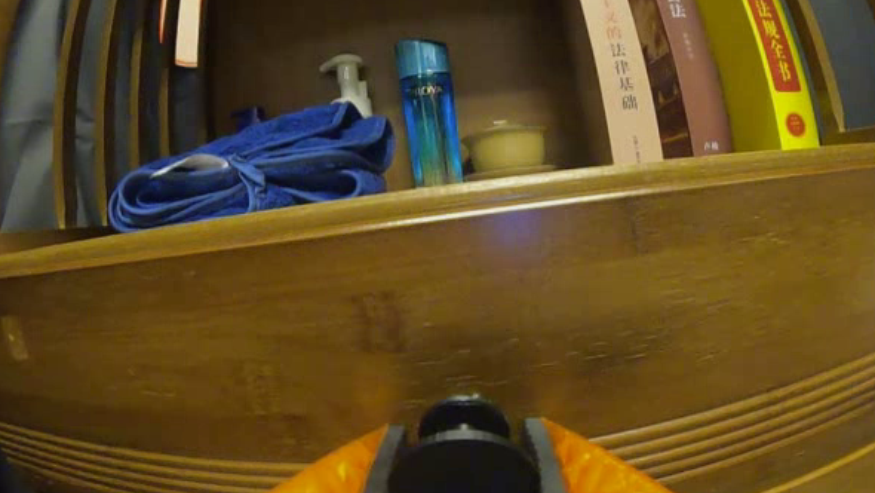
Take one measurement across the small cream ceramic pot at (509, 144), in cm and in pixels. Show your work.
True size ≈ 7.4 cm
Edges: (467, 147), (543, 147)
Size in the image = 543 − 467 = 76 px
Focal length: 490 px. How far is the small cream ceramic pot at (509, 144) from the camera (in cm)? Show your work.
Depth = focal length × true size / size in the image = 490 × 7.4 / 76 = 47.7 cm
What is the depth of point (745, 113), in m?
0.332
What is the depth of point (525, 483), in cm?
10.1
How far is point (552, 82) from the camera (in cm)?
52.3
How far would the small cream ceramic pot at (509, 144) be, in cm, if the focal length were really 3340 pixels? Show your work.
Depth = focal length × true size / size in the image = 3340 × 7.4 / 76 = 325.2 cm
